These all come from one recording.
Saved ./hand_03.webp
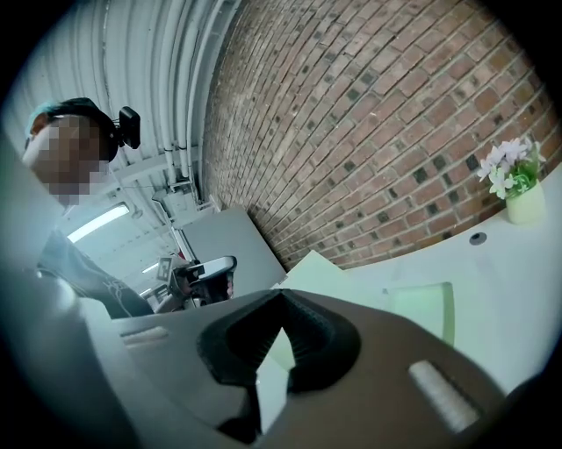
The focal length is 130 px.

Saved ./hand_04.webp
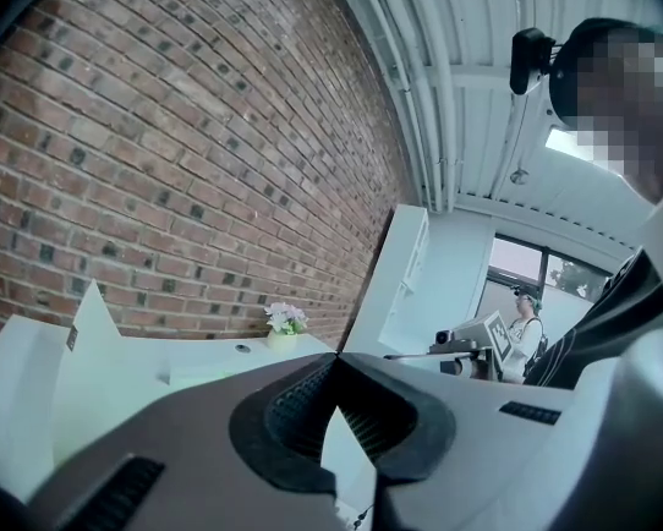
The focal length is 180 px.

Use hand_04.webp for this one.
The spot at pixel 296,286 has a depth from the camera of 91.8 cm.
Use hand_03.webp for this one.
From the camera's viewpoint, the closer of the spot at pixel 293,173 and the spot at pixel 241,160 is the spot at pixel 293,173.
